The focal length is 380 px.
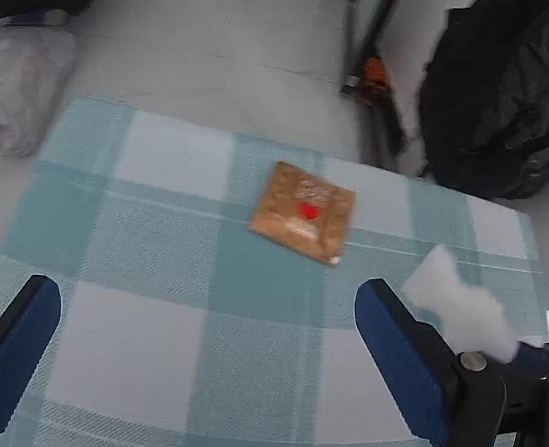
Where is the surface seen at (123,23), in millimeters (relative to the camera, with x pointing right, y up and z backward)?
(-436, 595, -955)

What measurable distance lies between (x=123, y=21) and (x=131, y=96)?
1.136 ft

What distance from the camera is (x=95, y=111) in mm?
249

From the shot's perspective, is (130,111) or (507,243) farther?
(507,243)

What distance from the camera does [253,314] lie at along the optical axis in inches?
8.51

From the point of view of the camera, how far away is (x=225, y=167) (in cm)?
25.8

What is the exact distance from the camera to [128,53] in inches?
35.19

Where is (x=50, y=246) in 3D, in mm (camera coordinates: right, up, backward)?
(-129, -17, -195)

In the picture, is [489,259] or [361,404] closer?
[361,404]

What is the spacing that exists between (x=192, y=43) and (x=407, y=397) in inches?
42.95

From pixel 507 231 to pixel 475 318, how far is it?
6.06 inches

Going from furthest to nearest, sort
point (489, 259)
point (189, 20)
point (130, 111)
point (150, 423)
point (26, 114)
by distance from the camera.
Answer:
point (189, 20), point (26, 114), point (489, 259), point (130, 111), point (150, 423)

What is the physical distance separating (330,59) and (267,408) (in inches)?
44.72

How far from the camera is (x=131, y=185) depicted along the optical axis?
231 millimetres

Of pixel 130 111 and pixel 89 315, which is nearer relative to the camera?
pixel 89 315

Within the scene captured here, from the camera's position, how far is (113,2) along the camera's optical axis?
100.3cm

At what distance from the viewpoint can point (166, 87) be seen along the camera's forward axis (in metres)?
0.867

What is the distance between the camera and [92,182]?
0.731ft

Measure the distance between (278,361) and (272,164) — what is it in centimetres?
13.6

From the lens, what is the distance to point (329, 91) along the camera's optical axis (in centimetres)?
103.8

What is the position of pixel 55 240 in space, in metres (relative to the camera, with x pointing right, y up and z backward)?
(-0.127, -0.013, -0.197)

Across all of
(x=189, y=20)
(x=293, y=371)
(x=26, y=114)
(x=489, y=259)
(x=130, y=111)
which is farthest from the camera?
(x=189, y=20)

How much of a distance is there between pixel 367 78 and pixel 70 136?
3.036 feet
